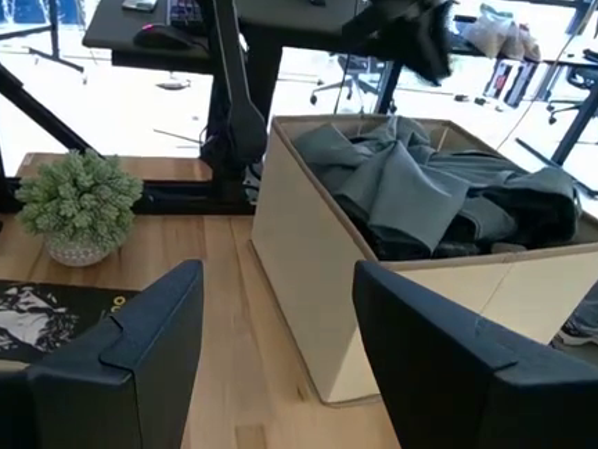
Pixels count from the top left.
What's the image-vertical offset of the box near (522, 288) from the gripper's line in the wrist camera, in cm?
Answer:
18.1 centimetres down
In the left-right direction, how far is the box from the fingers, in cm?
Answer:
27.2 centimetres to the right
How far forward is the box, measured from the fingertips along where the gripper points, in cm?
Answer:
28.9 centimetres
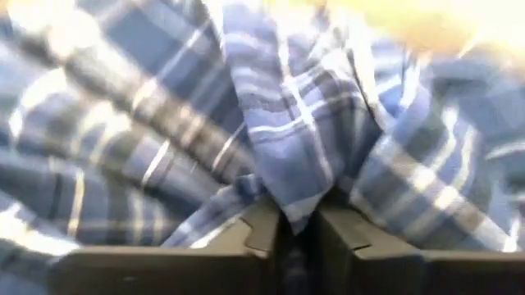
What's the image-vertical offset of the plaid shirt near (189, 106) from the gripper's line in the wrist camera, in cm?
Answer:
3.5 centimetres up
In the left-right direction, how far is the plaid shirt near (189, 106) from the fingers, in cm?
Answer:
4.2 centimetres to the left
How far forward is the plaid shirt near (189, 106), measured from the fingertips along where the gripper points, in cm?
Answer:
1.4 centimetres
